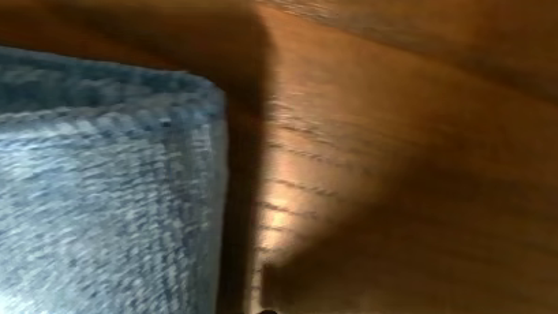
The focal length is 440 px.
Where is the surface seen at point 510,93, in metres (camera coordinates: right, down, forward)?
(0.038, -0.010, 0.076)

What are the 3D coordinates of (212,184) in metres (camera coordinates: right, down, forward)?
(-0.014, 0.006, 0.089)

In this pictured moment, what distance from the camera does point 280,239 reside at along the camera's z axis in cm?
9.4

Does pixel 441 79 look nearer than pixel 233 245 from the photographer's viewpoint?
Yes

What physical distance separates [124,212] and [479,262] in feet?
0.232

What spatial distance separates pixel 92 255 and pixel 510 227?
0.084 metres

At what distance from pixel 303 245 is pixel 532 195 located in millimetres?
43

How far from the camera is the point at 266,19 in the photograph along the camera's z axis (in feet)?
0.271

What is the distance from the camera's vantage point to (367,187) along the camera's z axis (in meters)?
0.086

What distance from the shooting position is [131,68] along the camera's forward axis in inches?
3.52

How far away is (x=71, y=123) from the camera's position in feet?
0.287

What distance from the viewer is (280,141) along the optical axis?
0.290ft

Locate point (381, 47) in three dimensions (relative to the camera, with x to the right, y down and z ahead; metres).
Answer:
(0.017, -0.019, 0.079)

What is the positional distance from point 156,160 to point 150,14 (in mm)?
29

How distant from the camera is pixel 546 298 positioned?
3.28 inches

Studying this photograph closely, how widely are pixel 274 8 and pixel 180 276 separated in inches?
2.27

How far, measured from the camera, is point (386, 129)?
82mm

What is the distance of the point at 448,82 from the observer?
0.255 ft
